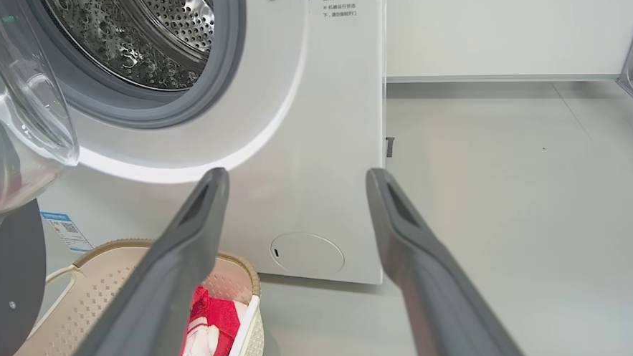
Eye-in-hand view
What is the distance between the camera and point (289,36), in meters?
0.336 m
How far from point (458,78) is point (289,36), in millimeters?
745 mm
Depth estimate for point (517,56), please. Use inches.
35.2 in
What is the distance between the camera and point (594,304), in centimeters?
51.6 cm
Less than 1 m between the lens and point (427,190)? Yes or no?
yes
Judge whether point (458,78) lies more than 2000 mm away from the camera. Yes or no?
no
